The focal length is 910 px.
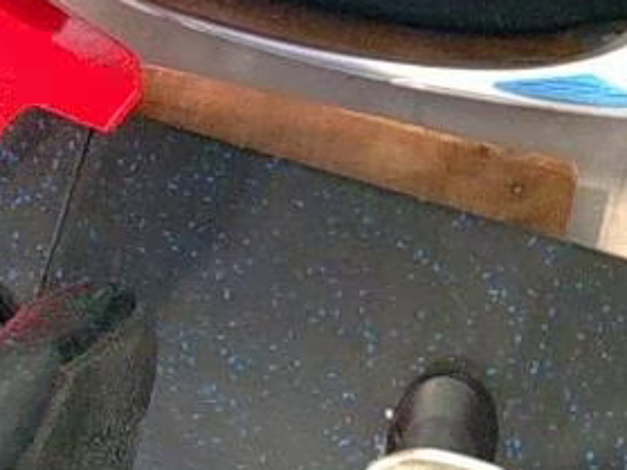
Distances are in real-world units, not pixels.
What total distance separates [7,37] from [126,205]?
0.171 meters

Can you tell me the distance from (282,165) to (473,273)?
15.5 centimetres

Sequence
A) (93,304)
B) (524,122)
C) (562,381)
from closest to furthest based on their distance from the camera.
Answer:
(93,304) → (562,381) → (524,122)

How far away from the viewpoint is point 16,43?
0.540 m

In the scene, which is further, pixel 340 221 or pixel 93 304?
pixel 340 221

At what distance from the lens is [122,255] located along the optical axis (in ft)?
2.184

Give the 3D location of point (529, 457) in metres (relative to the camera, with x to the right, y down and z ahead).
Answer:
(0.145, 0.149, 0.618)

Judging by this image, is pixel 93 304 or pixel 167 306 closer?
pixel 93 304

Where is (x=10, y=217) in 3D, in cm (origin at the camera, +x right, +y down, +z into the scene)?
(-22.8, -1.4, 68.0)

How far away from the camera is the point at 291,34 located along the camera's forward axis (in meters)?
0.589

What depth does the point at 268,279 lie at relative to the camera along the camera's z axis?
64.8cm

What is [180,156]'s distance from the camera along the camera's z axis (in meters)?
0.664

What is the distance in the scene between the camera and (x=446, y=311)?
62.9cm

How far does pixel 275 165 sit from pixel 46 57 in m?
0.177

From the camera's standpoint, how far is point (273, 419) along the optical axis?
64.3cm

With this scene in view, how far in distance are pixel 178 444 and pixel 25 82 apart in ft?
0.896

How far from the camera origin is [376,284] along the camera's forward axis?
63.7 centimetres

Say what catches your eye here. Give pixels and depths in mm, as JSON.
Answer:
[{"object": "speckled floor mat", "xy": [326, 302], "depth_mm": 641}]
